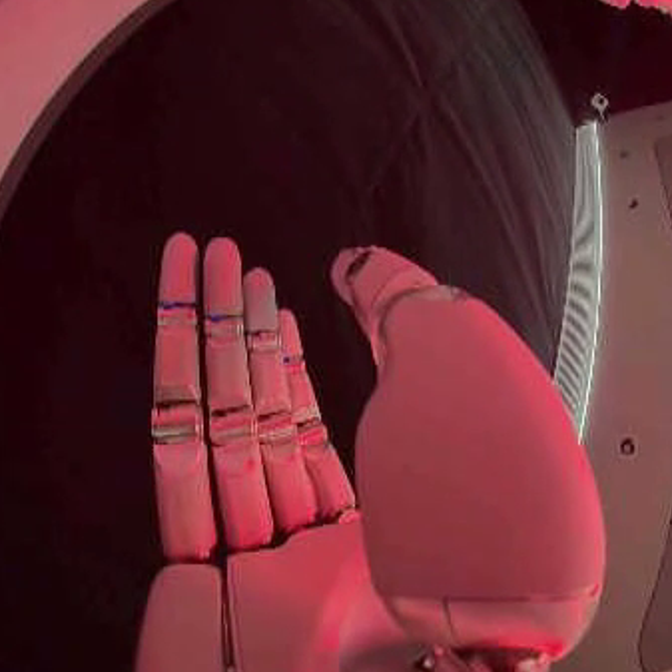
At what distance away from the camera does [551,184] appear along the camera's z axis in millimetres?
1130

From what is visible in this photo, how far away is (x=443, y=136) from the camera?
2.598 feet

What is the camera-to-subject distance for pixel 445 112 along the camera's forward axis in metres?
0.800

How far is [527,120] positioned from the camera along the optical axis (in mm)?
1051

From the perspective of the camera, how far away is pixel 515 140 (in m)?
0.986

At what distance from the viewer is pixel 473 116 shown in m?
0.863
